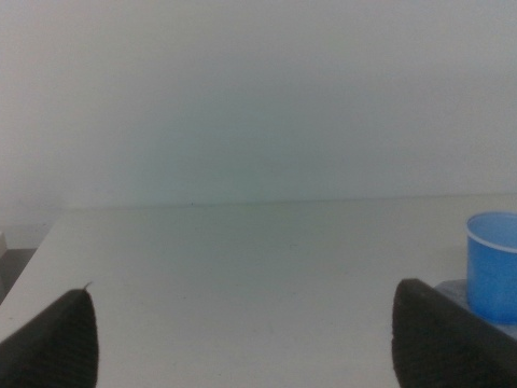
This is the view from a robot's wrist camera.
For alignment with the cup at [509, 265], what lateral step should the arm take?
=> Probably 21.7 centimetres right.
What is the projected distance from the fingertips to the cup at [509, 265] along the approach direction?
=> Estimated 23.5 centimetres.
